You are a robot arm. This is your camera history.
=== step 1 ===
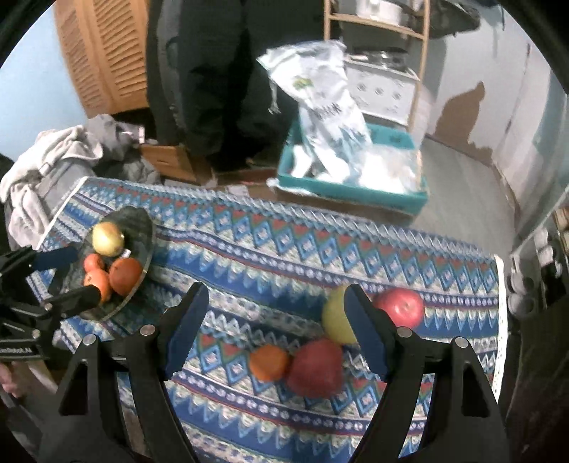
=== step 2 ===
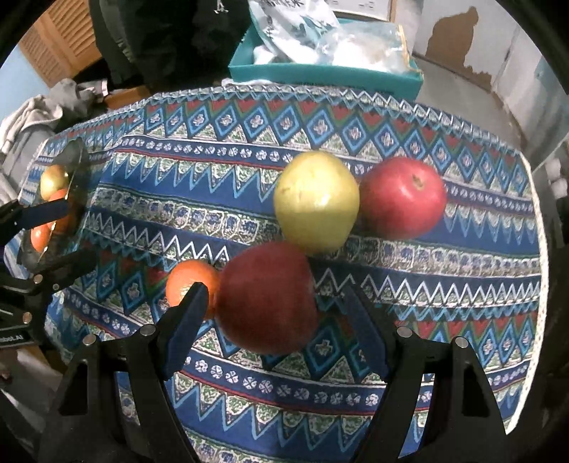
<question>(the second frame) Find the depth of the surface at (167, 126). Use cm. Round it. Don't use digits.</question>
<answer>Twenty-three centimetres.</answer>
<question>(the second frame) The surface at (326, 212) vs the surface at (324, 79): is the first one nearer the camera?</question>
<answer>Yes.</answer>
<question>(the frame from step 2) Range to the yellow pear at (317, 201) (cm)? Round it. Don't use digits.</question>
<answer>Fourteen centimetres.</answer>
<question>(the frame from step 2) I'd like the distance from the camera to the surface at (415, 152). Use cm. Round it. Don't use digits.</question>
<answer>Nineteen centimetres.</answer>
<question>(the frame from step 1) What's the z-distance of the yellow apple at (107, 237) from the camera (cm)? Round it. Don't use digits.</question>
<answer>Thirty-three centimetres.</answer>
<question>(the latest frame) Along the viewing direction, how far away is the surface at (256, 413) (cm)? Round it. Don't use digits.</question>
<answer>Thirteen centimetres.</answer>
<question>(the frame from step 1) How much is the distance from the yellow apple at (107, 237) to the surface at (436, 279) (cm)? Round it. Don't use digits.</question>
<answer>Fifty-nine centimetres.</answer>
